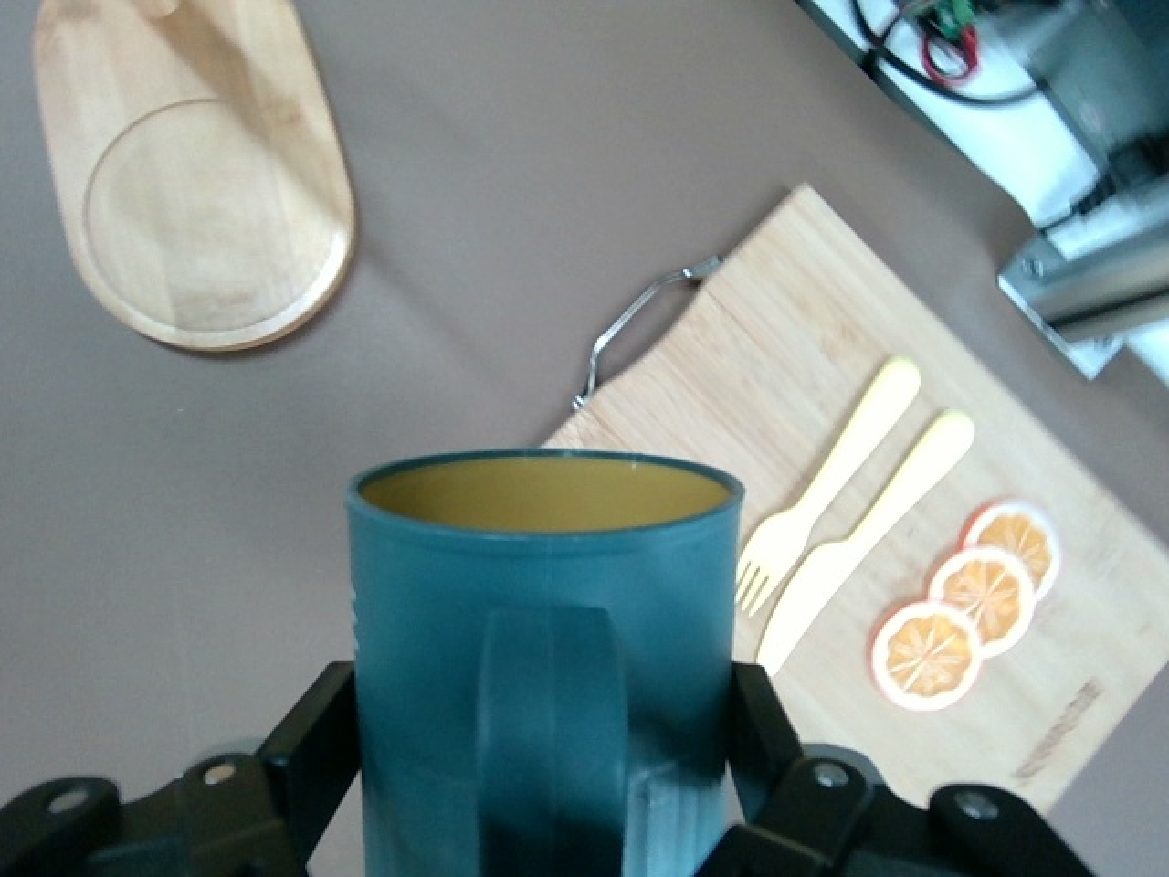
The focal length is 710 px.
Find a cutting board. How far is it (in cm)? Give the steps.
Location: (749, 388)
Edge pixels: (672, 326), (1091, 754)
Size in pixels = sqrt((1091 - 672)^2 + (754 - 326)^2) = 599 px
Real size: about 32.5 cm
Depth = focal length * real size / size in pixels = 710 * 32.5 / 599 = 38.5 cm
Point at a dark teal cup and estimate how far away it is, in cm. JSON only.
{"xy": [545, 592], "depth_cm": 10.9}
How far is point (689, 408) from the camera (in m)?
0.367
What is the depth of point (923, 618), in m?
0.367
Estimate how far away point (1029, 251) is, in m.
0.405
